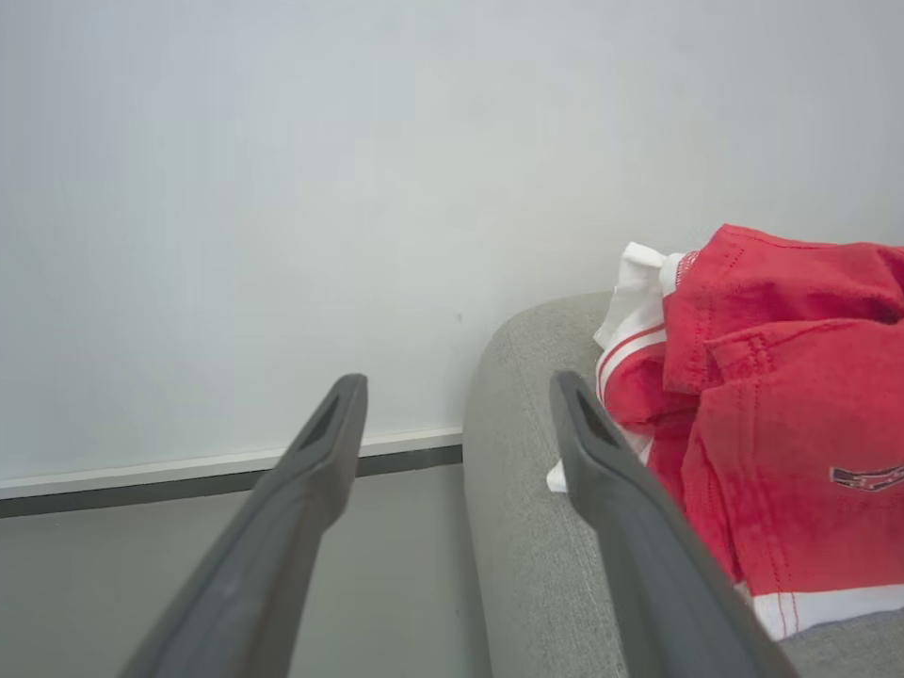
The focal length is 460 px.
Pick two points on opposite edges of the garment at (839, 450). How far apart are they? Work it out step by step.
Real size ≈ 14.7 cm
Endpoints: (839, 245), (839, 619)
Size in pixels = 619 − 245 = 374 px
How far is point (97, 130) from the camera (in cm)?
39.8
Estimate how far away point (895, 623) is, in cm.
16.6
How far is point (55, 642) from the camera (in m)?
0.478
